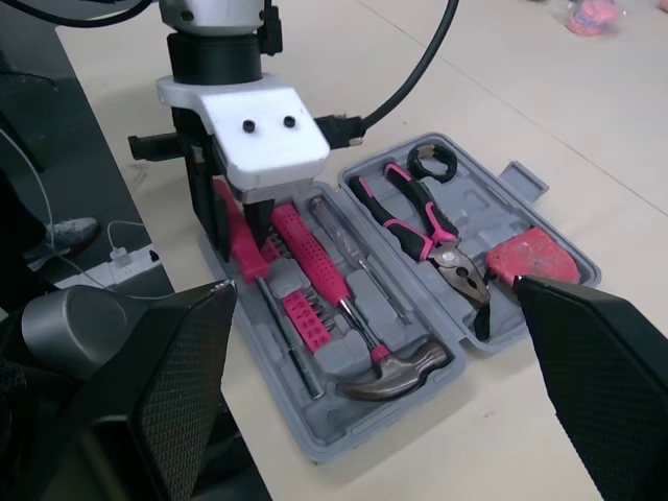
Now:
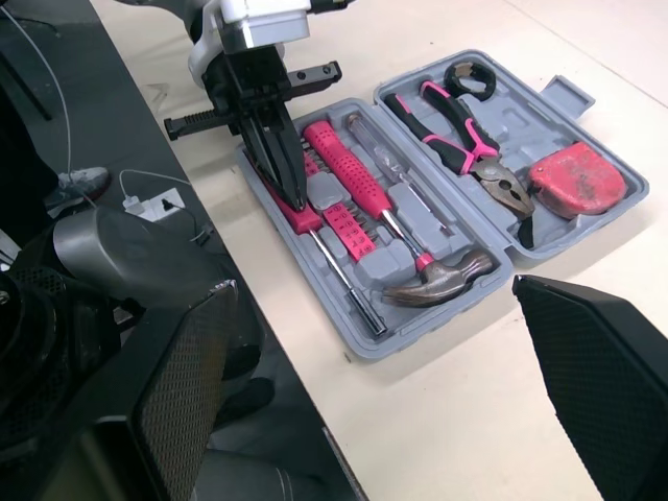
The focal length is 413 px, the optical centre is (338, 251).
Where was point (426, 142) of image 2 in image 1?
[386, 227]
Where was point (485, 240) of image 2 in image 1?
[440, 332]
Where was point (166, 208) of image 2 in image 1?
[153, 259]
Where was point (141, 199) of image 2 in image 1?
[128, 250]
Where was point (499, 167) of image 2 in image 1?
[457, 253]
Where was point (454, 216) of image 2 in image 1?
[411, 305]
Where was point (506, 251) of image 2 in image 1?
[461, 342]
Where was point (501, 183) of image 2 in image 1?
[458, 270]
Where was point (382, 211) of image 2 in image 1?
[340, 299]
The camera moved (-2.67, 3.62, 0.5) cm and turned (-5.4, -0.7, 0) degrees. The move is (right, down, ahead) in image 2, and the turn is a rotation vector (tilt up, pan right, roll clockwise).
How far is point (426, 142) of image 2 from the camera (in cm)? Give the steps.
Same point in image 1: (386, 227)
Lens distortion: small
Without the rotation = (386, 227) rotated by (5.4, 0.7, 0) degrees = (392, 188)
Parallax in y = 188 - 142 = 46 px
Pixels from centre = 188 - 251 = -63 px
Depth = (focal length · move down - pixels from centre · move ahead) / parallax = (413 · 3.62 - (-63) · 0.5) / 46 = (1495.06 - (-31.5)) / 46 = 1526.56 / 46 = 33.2 cm
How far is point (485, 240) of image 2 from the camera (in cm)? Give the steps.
Same point in image 1: (440, 332)
Lens distortion: small
Without the rotation = (440, 332) rotated by (5.4, 0.7, 0) degrees = (444, 292)
Parallax in y = 292 - 240 = 52 px
Pixels from centre = 292 - 251 = 41 px
Depth = (focal length · move down - pixels from centre · move ahead) / parallax = (413 · 3.62 - 41 · 0.5) / 52 = (1495.06 - 20.5) / 52 = 1474.56 / 52 = 28.4 cm
